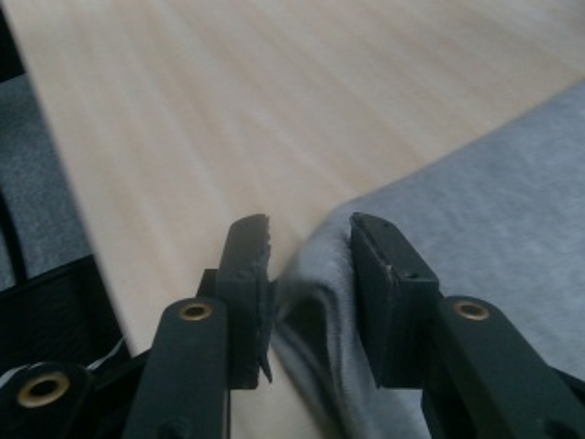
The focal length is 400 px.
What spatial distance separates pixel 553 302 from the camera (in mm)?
99

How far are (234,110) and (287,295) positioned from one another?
85 millimetres

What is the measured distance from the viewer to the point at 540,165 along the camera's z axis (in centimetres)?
14.0

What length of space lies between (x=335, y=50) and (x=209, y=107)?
60mm

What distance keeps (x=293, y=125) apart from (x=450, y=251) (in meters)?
0.07

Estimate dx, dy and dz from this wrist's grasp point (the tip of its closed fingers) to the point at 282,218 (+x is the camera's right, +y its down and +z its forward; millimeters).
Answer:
(-6, -7, 14)

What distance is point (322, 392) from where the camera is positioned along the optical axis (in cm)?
8.7

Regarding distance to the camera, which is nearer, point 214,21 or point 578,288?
point 578,288

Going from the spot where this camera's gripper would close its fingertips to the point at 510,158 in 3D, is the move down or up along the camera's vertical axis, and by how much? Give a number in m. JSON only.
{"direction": "up", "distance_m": 0.027}

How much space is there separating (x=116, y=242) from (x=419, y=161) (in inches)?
4.11

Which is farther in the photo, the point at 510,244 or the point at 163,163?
the point at 163,163

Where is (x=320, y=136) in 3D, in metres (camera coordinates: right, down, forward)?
(0.010, -0.030, 0.144)

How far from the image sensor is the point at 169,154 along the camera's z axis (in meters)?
0.14

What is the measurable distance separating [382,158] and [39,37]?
0.17 meters

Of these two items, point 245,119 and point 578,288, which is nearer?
point 578,288

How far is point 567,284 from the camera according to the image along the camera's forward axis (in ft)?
0.33

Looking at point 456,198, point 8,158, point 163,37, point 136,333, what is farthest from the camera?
point 8,158

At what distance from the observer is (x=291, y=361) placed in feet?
0.29

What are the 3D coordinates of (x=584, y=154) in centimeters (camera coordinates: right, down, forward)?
(10.1, -2.2, 14.2)

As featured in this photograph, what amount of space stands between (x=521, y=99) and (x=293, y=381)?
136 mm

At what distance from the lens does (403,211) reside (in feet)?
0.38

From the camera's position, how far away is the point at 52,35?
0.599 ft

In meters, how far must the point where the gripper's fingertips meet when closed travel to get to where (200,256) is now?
0.03

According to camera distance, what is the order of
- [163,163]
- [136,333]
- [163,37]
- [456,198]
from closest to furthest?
[136,333] < [456,198] < [163,163] < [163,37]

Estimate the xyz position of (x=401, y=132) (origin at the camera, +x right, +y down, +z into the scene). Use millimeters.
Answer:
(39, -31, 145)

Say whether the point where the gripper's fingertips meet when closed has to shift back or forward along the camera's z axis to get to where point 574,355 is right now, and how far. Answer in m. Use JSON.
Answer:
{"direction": "back", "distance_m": 0.020}

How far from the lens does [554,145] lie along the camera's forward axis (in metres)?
0.14
